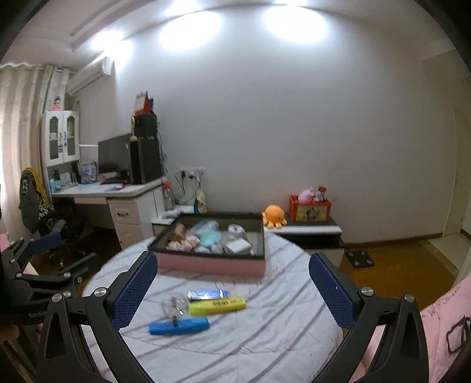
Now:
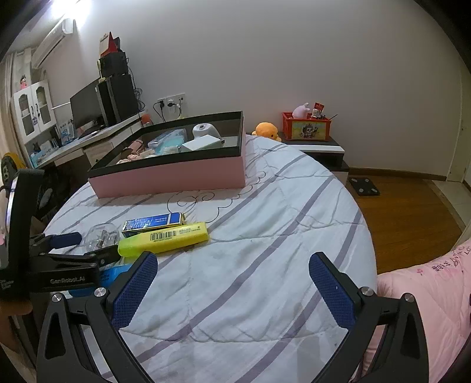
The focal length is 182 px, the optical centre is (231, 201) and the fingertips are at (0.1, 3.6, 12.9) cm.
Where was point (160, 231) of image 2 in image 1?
[218, 300]
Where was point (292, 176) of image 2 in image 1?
[294, 270]
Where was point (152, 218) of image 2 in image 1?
[209, 292]
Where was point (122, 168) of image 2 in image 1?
[179, 253]
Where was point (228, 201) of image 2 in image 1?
[255, 285]
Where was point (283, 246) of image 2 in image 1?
[286, 311]
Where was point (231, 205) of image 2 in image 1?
[257, 288]
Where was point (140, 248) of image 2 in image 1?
[205, 309]
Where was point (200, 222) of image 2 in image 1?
[240, 297]
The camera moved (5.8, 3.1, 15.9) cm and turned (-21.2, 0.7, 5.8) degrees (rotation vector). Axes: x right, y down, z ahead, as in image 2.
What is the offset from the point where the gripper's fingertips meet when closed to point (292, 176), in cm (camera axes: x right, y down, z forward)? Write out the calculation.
Match in image 1: (294, 270)
Lens distortion: too large to triangulate
Estimated depth: about 24.7 cm
Right of the camera: about 8.7 cm
Down from the camera: about -3.7 cm
Offset = (right, down, depth) - fingertips = (8.7, -3.7, 24.7) - (0.1, 3.6, 12.9) = (8.6, -7.3, 11.8) cm
If I closed now, would that point be between the fingertips? no
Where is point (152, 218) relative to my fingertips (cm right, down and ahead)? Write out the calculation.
Match in image 1: (209, 292)
Lens distortion: too large to triangulate
Estimated depth: about 19.7 cm
Right of the camera: about -9.3 cm
Down from the camera: about 1.9 cm
Offset = (right, down, depth) - fingertips = (-9.3, 1.9, 19.7) - (0.1, 3.6, 12.9) = (-9.4, -1.7, 6.8) cm
If I closed now, would that point be between the fingertips? no
